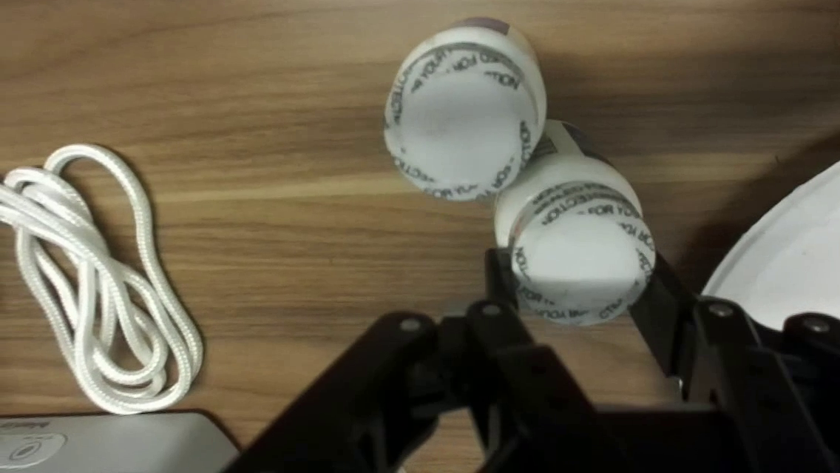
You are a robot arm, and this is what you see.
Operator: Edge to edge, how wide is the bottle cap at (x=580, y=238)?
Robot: A grasp on the bottle cap at (x=580, y=238) requires a jaw opening of about 3.8 cm.
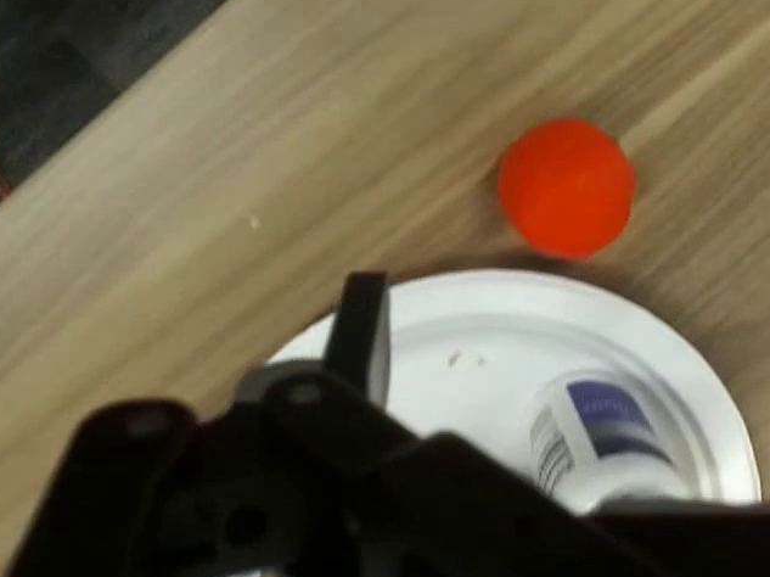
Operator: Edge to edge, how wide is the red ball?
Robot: A grasp on the red ball requires a jaw opening of about 4.2 cm.
